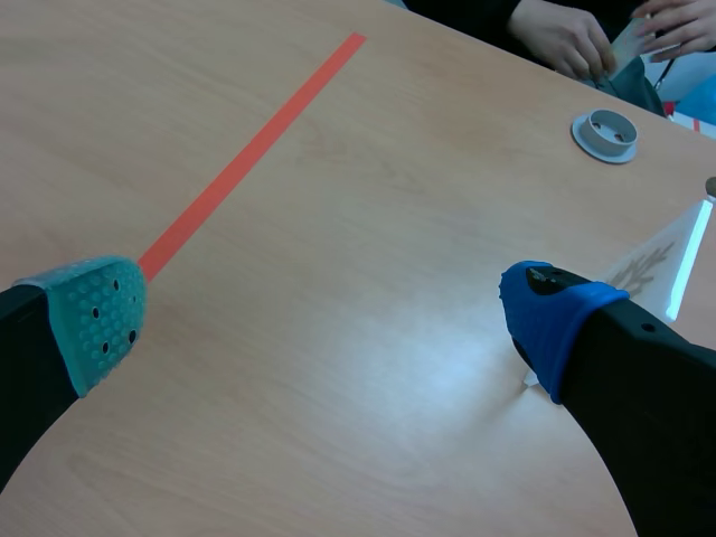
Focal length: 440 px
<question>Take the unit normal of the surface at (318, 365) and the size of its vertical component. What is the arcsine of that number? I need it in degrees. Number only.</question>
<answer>90</answer>
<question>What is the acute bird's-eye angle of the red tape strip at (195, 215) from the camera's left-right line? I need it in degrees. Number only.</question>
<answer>64</answer>
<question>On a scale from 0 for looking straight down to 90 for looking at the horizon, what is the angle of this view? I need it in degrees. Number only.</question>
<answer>31</answer>
